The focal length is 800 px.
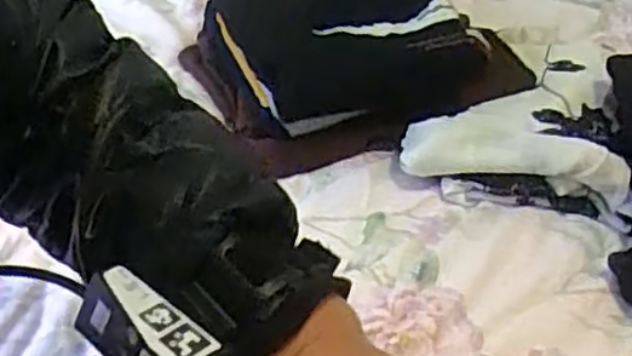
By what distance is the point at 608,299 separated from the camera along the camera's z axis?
600 millimetres

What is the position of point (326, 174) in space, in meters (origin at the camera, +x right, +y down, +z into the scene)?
(0.009, -0.003, 0.689)

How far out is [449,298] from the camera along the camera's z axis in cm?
57.2

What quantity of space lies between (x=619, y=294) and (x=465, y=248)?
11.8cm

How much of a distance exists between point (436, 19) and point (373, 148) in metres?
0.13

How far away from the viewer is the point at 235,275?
1.125 ft

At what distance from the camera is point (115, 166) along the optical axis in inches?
14.08

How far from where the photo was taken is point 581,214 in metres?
0.67

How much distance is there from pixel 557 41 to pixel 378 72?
24.9 cm

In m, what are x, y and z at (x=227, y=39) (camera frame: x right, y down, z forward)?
(-0.080, -0.125, 0.718)

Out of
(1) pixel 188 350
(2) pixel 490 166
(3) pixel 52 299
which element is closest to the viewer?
(1) pixel 188 350

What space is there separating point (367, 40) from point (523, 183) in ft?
0.61

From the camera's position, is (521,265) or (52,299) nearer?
(52,299)

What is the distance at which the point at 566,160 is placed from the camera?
0.67m

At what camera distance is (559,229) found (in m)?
0.66

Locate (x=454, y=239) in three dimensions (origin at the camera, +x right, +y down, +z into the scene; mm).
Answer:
(110, 48, 635)

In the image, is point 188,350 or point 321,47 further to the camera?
point 321,47

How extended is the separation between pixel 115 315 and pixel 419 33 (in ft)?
1.57

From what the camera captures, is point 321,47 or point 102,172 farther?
point 321,47

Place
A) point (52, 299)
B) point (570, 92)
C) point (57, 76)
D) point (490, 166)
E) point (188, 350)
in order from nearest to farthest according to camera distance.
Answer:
1. point (188, 350)
2. point (57, 76)
3. point (52, 299)
4. point (490, 166)
5. point (570, 92)

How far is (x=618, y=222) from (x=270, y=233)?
0.41 m

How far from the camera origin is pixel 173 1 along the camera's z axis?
88.6 cm

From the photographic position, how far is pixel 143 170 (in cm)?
35.6
